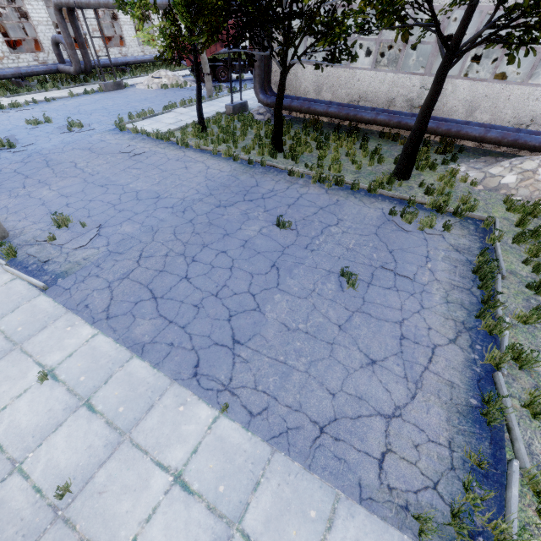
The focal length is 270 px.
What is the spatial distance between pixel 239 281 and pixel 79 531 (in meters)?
4.62

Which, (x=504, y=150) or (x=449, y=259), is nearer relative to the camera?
(x=449, y=259)

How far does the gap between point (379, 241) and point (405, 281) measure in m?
1.64

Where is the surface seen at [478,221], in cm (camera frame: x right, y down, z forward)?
(667, -156, 870)

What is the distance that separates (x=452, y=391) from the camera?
4.67m

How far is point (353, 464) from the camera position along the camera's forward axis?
12.7ft

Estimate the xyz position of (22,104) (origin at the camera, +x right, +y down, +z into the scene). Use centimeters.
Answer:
(-1641, -1099, 1789)

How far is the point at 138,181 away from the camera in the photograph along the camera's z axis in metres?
10.2

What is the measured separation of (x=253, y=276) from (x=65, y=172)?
9.50 metres

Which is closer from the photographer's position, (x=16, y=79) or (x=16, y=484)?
(x=16, y=484)

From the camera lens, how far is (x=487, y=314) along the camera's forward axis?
5656 millimetres

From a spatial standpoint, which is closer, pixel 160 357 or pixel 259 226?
pixel 160 357

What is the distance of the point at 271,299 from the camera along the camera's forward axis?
6102 mm

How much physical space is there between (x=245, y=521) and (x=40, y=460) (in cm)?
300

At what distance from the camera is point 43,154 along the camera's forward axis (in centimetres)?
1195

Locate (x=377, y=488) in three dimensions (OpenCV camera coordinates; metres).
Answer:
(1.46, 2.97, 3.69)

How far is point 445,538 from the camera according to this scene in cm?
335

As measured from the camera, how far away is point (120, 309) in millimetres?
5797

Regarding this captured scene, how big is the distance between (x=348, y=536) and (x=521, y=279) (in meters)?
7.05

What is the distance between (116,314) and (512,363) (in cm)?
788

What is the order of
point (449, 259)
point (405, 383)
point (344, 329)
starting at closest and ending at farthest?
point (405, 383) < point (344, 329) < point (449, 259)

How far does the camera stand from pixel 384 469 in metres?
3.84

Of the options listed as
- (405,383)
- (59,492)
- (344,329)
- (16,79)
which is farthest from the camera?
(16,79)
